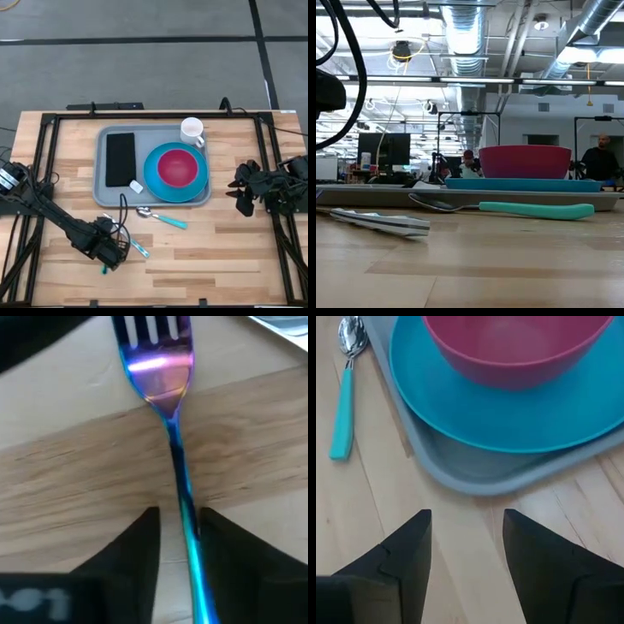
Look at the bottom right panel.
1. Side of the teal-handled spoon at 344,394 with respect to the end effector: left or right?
left
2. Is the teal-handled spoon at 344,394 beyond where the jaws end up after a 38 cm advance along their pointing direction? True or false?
false
